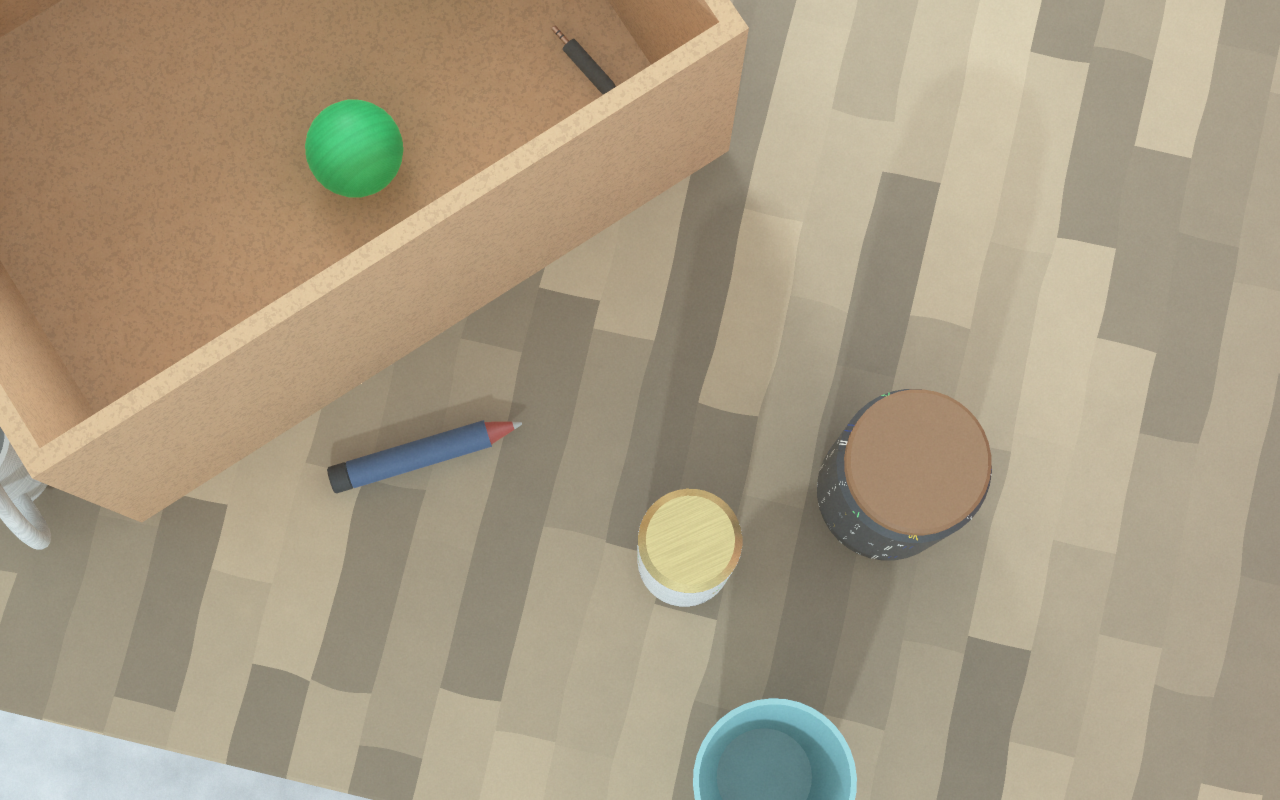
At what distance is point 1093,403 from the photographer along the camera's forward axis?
1208mm

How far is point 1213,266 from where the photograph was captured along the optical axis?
122.0cm

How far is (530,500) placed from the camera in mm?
1199

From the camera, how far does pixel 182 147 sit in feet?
4.025

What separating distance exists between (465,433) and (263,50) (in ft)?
0.852

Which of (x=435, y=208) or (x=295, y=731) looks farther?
(x=295, y=731)

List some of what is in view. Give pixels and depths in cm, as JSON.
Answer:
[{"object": "plug", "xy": [585, 63], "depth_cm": 122.5}, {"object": "marker", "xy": [417, 454], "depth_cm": 118.7}]

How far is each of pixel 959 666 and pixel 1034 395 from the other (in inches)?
6.35

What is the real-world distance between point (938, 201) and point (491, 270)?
0.270m

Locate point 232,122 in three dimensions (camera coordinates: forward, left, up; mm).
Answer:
(1229, 238, 162)

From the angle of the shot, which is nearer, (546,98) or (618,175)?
(618,175)

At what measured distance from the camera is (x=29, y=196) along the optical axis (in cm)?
122.2

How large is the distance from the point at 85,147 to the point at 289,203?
0.124 m

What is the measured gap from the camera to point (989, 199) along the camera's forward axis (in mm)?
1226

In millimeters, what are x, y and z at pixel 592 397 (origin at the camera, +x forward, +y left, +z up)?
(1208, 27, 1)

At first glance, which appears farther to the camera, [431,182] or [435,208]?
[431,182]

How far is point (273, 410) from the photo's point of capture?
114.1 centimetres

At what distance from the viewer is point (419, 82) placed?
1233 millimetres
